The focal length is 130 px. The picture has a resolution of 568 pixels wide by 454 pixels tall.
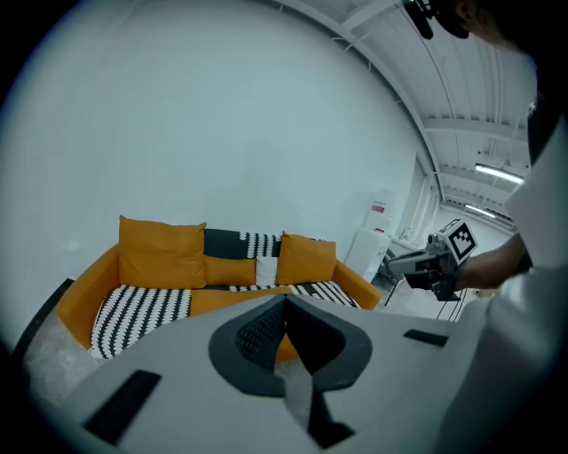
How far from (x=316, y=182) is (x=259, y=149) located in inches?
19.71

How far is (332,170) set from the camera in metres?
1.047

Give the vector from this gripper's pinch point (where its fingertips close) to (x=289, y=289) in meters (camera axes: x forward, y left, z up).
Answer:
(0.614, -0.029, -0.304)

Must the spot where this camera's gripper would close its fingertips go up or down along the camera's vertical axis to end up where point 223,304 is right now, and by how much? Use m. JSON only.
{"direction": "down", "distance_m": 0.276}

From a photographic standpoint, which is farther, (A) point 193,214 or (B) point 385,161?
(B) point 385,161

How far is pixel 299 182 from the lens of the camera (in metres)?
0.970

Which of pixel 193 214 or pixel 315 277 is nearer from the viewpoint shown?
pixel 193 214

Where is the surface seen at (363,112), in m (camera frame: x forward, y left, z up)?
(0.971, -0.801, 1.154)

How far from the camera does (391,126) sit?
3.845ft

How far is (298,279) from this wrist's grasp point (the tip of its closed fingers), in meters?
0.866

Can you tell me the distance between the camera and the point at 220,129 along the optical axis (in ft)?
2.159

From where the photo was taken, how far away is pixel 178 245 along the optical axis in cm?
57.2

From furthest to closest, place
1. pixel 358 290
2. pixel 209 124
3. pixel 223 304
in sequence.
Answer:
pixel 358 290
pixel 209 124
pixel 223 304

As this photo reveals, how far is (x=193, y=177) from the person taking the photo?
688 mm

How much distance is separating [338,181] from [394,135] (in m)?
1.247

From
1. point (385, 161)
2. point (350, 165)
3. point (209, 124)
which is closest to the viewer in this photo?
point (209, 124)

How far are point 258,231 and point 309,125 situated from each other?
88.9cm

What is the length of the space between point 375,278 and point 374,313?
2630 mm

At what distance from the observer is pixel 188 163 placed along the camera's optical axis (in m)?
0.650

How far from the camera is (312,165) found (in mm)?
966

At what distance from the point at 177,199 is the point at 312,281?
1.087 meters

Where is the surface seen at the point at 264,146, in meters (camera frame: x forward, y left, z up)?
(0.795, 0.120, 0.528)

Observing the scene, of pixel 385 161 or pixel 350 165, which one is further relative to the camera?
pixel 385 161

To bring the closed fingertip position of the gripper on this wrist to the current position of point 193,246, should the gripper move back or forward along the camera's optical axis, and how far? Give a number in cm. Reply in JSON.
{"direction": "forward", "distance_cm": 50.9}

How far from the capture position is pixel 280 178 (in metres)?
0.907

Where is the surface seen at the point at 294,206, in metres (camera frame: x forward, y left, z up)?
(1.017, -0.084, 0.162)

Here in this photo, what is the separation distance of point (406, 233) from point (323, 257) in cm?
221.9
